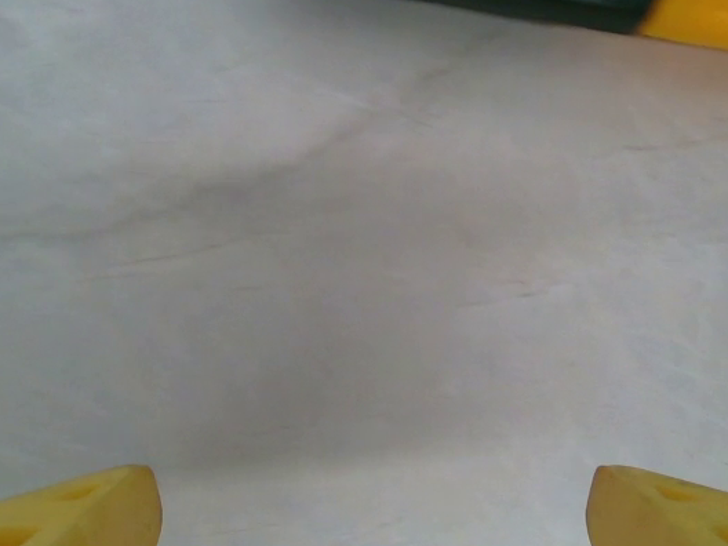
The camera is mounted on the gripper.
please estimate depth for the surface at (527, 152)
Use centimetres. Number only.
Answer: 18.3
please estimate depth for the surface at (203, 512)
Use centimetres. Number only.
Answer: 14.4
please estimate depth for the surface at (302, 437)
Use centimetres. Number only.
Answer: 15.2
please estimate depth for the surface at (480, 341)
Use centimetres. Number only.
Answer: 16.7
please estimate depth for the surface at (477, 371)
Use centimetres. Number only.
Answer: 16.4
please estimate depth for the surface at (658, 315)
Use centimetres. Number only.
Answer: 17.8
